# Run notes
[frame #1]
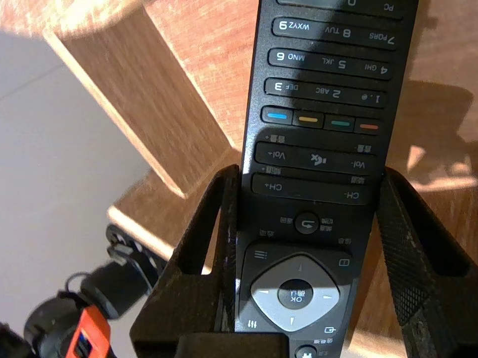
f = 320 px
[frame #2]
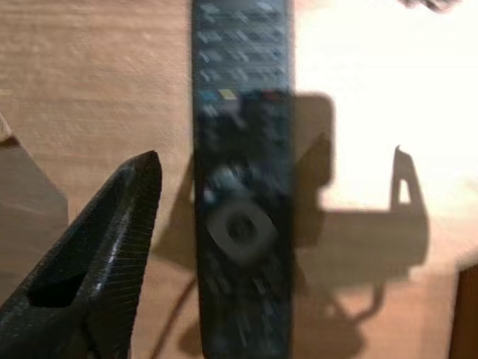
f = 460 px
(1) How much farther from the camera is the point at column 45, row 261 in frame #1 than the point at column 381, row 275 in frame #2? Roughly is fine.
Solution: 57 centimeters.
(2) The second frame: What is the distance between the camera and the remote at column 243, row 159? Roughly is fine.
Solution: 21 centimeters.
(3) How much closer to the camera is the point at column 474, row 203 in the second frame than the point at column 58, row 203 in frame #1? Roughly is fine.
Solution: 59 centimeters.
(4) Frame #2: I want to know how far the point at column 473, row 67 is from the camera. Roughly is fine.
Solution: 20 centimeters.
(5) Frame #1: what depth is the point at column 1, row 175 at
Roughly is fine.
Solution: 73 centimeters.
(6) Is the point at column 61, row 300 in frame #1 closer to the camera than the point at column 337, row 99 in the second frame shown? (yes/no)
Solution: No.
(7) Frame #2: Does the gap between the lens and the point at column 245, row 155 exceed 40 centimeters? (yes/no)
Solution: No.
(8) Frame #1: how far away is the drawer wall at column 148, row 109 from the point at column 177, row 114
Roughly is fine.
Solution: 2 centimeters.
